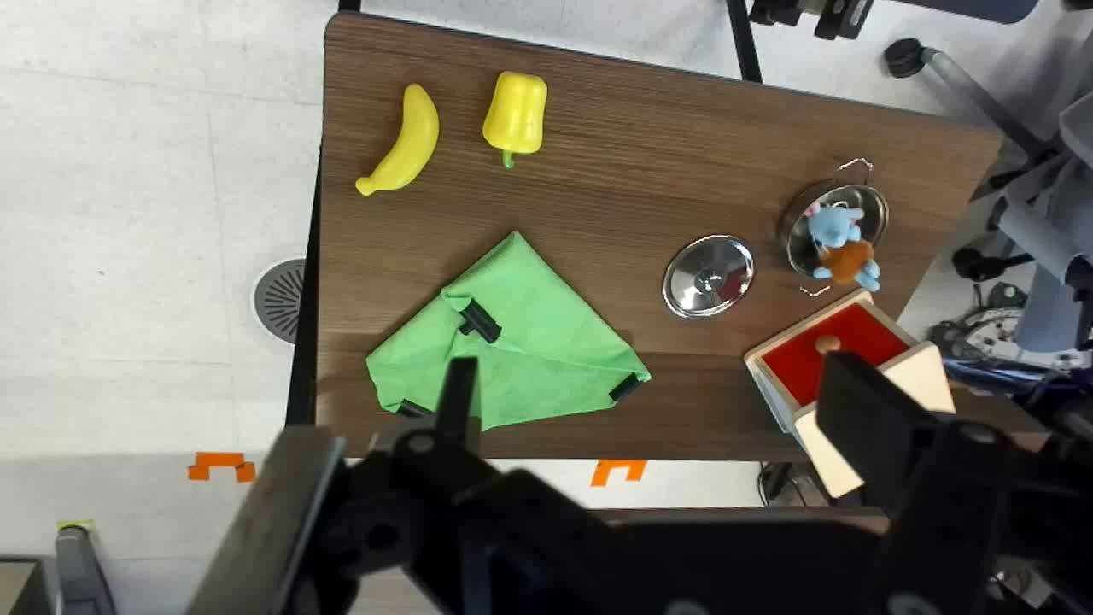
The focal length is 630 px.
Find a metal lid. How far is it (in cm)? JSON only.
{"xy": [709, 275], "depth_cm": 62.5}
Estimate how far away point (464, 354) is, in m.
0.628
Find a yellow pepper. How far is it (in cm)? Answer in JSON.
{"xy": [517, 113], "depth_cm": 48.8}
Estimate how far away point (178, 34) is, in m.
1.041
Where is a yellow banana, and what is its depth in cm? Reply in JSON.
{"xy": [410, 141], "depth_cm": 48.9}
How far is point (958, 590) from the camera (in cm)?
7.4
